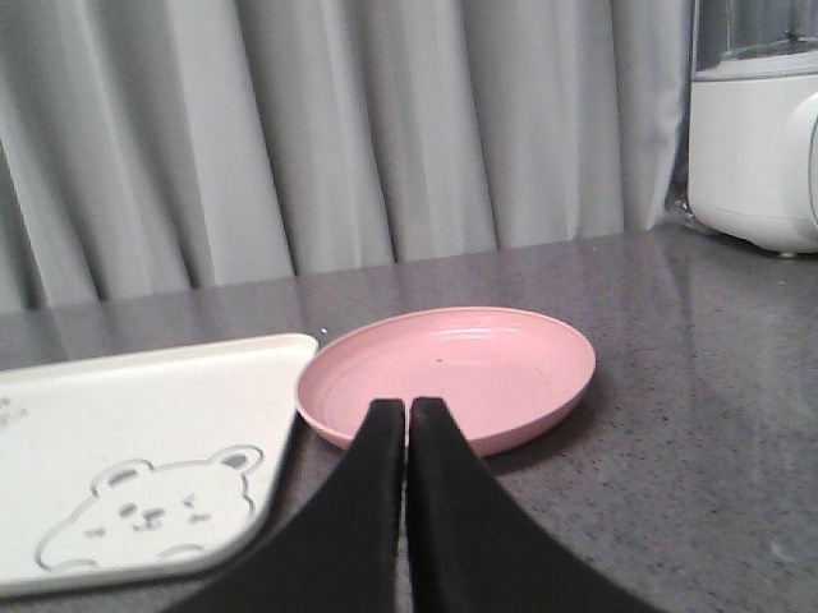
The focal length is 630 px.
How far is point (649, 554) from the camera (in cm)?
27.9
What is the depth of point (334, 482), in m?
0.086
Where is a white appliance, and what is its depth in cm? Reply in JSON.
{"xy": [754, 90], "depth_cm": 57.6}
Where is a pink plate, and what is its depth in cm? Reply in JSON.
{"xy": [509, 369], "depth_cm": 45.4}
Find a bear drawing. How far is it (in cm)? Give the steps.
Location: (148, 514)
Edges: (58, 523), (248, 497)
Apparent span = sqrt((248 - 58)^2 + (523 - 497)^2) = 192 px
True span: about 10.7 cm
Distance = focal length * true span / apparent span = 630 * 10.7 / 192 = 35.1 cm
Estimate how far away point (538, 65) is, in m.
0.734
